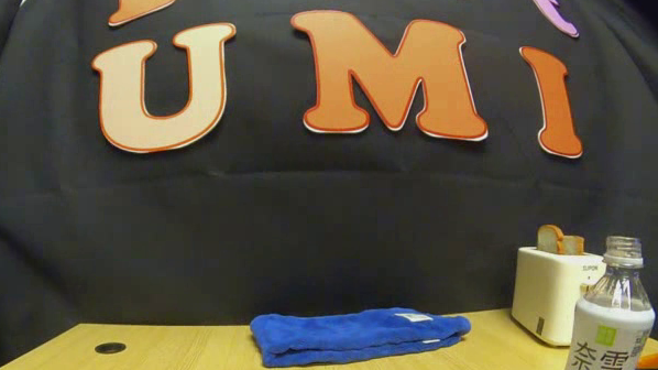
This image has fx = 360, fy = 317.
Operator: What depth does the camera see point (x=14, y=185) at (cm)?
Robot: 56.1
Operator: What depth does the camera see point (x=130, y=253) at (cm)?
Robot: 59.5
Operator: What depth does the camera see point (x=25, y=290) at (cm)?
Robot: 53.8
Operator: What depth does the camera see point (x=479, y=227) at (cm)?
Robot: 67.2
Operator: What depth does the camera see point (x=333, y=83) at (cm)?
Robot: 68.0
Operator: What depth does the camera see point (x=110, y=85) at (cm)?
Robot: 65.3
